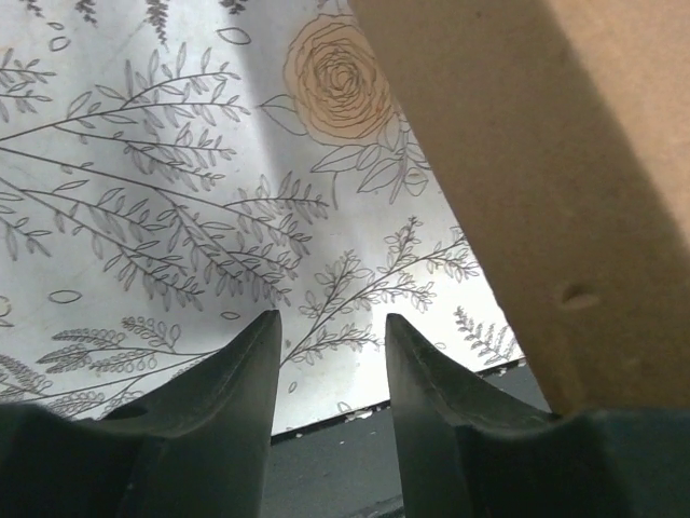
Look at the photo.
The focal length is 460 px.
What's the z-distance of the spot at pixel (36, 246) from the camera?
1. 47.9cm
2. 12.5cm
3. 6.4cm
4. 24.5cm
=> 2
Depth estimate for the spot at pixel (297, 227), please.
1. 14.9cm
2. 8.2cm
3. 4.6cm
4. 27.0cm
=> 1
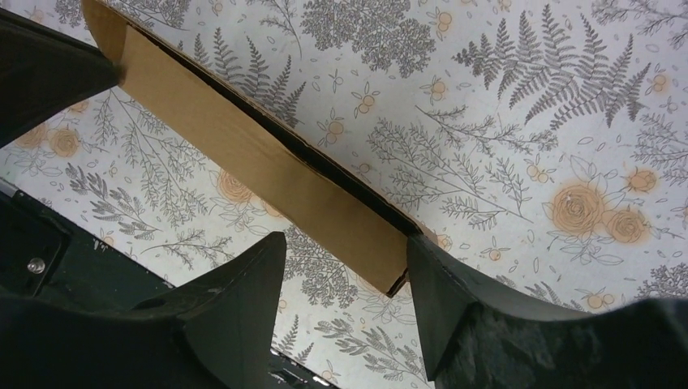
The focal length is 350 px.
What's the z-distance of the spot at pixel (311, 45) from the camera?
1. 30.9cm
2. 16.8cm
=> 1
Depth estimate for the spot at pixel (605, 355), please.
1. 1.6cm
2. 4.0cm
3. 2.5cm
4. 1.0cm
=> 2
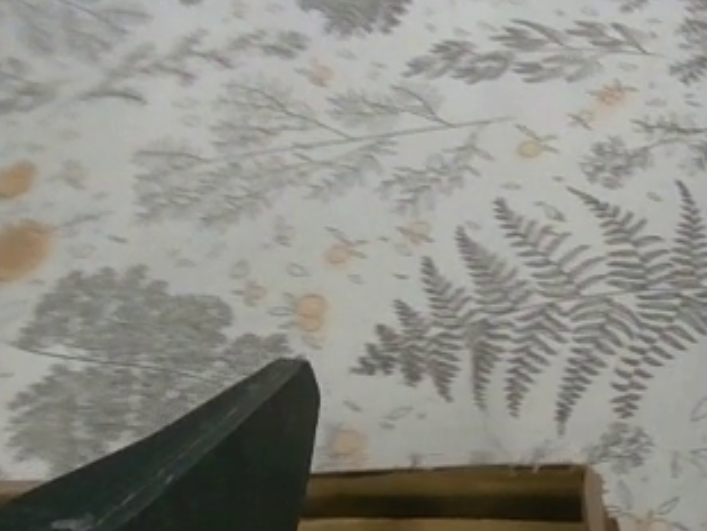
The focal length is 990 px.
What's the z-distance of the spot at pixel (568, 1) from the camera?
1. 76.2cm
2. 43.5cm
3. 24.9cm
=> 2
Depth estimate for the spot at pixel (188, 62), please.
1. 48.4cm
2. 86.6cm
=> 1
